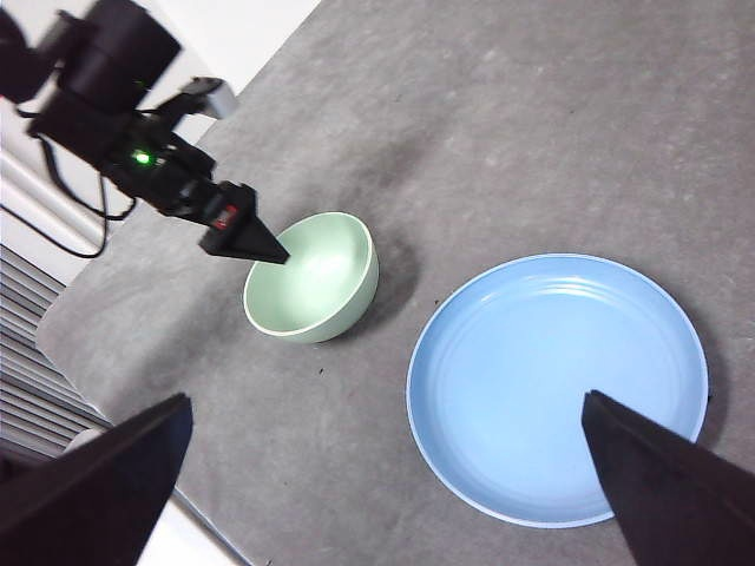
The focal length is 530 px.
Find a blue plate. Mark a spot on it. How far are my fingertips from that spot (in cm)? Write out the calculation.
Where the fingertips would meet: at (391, 409), depth ≈ 12.3 cm
Blue plate: at (540, 330), depth ≈ 40.4 cm
Ahead = object depth − fingertip depth = 40.4 − 12.3 = 28.1 cm
Right of the fingertips ≈ 11.6 cm
Down from the fingertips ≈ 0.8 cm
Total distance = √(ahead² + right² + down²) = √(28.1² + 11.6² + 0.8²) = 30.4 cm
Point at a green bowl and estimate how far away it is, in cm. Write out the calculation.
Location: (308, 300)
Opposite edges: (269, 334), (364, 225)
Span in the image = √((364 − 269)² + (334 − 225)²) = 145 px
Physical span ≈ 13.1 cm
Distance from the camera = focal length × physical span / span in the image = 530 × 13.1 / 145 = 47.9 cm
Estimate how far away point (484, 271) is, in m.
0.46
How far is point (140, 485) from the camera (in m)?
0.10
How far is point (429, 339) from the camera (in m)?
0.42
